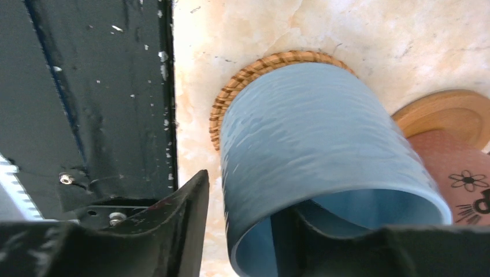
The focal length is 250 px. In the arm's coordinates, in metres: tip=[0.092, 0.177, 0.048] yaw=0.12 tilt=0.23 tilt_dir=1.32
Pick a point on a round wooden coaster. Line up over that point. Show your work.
Round wooden coaster: pixel (451, 111)
Where the gripper would land: (234, 136)
Offset right in the image ≈ 0.149 m
Offset up in the image ≈ 0.020 m
Image right, in the arm's axes = (cos(yaw), sin(yaw)) = (cos(0.12), sin(0.12)) = (0.993, 0.120)
Image up, in the arm's axes = (-sin(yaw), cos(yaw)) = (-0.120, 0.993)
Move = offset right × image right + offset up × image up = 0.149 × (0.993, 0.120) + 0.020 × (-0.120, 0.993) = (0.146, 0.038) m
Goal = tip + move = (0.092, 0.177) + (0.146, 0.038) = (0.238, 0.215) m
Distance to move = √(0.146² + 0.038²) = 0.151 m
Lined up before moving (within 0.02 m)? 0.151 ≥ 0.02, so no
